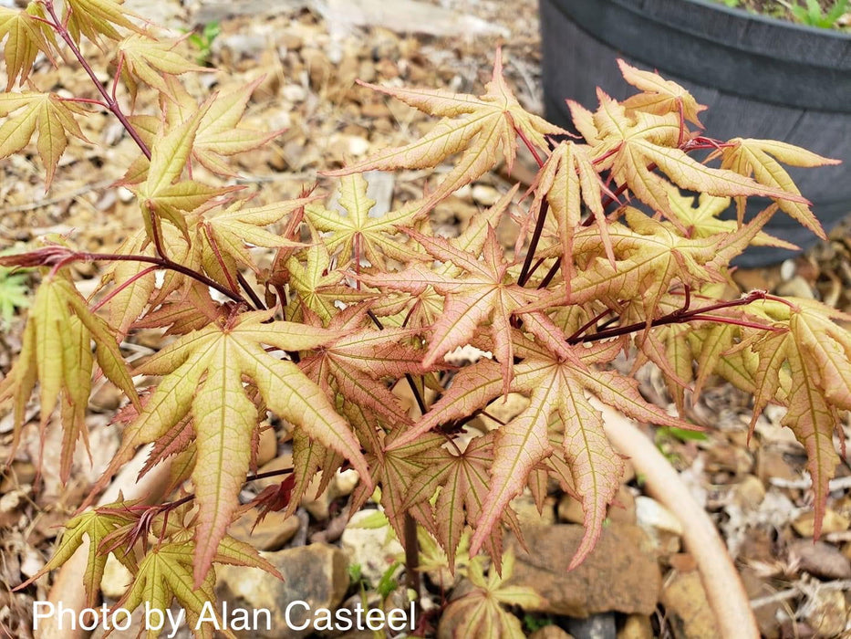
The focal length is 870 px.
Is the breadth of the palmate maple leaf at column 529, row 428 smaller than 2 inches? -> No.
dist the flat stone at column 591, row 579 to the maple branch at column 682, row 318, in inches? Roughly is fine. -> 6 inches.
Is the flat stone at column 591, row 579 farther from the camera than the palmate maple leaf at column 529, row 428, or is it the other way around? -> The flat stone.
